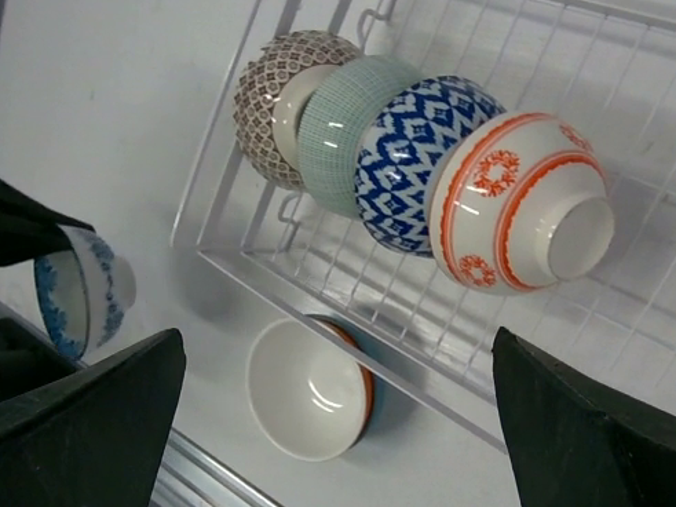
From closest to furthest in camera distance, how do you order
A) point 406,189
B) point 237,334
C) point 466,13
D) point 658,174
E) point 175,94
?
point 406,189
point 658,174
point 466,13
point 237,334
point 175,94

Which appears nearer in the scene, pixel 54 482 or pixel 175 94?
pixel 54 482

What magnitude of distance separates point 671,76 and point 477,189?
184 millimetres

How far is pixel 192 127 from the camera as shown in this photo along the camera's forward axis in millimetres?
575

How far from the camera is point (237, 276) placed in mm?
406

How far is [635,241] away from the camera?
0.363m

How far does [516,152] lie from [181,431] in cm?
47.1

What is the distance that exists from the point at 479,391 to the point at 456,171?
0.169m

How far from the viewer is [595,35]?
14.73 inches

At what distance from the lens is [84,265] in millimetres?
433

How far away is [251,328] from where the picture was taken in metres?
0.533

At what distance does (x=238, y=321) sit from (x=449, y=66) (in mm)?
306

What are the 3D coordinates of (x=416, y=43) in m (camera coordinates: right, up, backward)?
(0.064, 0.171, -0.445)

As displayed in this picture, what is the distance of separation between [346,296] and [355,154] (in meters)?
0.181

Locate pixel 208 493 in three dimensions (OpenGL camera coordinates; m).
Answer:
(-0.136, -0.252, -0.560)

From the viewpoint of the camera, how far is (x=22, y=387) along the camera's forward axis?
659 millimetres

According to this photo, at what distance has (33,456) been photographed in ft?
0.271

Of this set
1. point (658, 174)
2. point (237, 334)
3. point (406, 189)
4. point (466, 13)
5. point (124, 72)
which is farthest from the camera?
point (124, 72)

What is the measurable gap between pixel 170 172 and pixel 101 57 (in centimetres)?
18.4

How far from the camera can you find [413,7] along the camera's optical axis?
44.7 cm

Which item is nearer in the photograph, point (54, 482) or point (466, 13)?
point (54, 482)

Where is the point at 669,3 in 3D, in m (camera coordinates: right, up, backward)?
(0.218, 0.164, -0.353)

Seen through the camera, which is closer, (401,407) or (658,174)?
(658,174)
